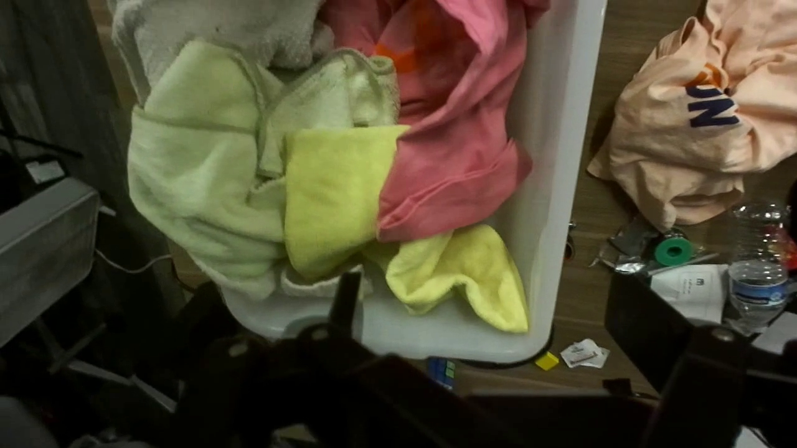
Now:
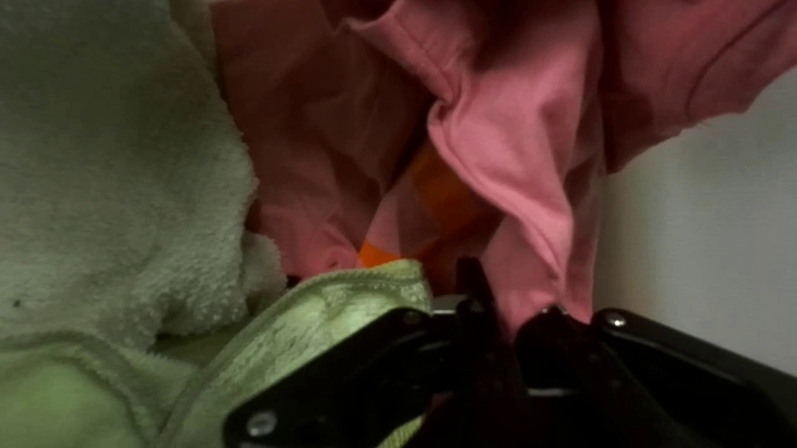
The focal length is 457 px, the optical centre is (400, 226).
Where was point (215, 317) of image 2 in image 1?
[297, 60]
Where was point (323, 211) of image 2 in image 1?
[360, 17]
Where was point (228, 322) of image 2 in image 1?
[302, 65]
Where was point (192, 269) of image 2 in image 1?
[289, 31]
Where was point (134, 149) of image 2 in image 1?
out of view
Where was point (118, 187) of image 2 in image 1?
out of view
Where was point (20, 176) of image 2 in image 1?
out of view
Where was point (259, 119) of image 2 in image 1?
out of view
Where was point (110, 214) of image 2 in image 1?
out of view
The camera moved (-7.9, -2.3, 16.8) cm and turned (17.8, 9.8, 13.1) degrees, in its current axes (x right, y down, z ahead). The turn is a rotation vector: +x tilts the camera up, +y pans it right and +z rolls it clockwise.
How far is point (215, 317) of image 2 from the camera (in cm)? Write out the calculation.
In image 1: (297, 60)
Lens distortion: small
With the camera's turn undone = (297, 60) rotated by (-17.8, -9.8, -13.1) degrees = (199, 239)
Shift in y = 239 - 317 = -78 px
Pixels from centre = 239 - 226 = 13 px
Depth = (focal length * move down - pixels from centre * move ahead) / shift = (457 * (-2.3) - 13 * 16.8) / (-78) = (-1051.1 - 218.4) / (-78) = -1269.5 / (-78) = 16.3 cm
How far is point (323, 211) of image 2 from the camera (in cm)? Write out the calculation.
In image 1: (360, 17)
Lens distortion: small
With the camera's turn undone = (360, 17) rotated by (-17.8, -9.8, -13.1) degrees = (257, 189)
Shift in x = 257 - 323 = -66 px
Pixels from centre = 257 - 400 = -143 px
Depth = (focal length * move right - pixels from centre * move ahead) / shift = (457 * (-7.9) - (-143) * 16.8) / (-66) = (-3610.3 - (-2402.4)) / (-66) = -1207.9 / (-66) = 18.3 cm
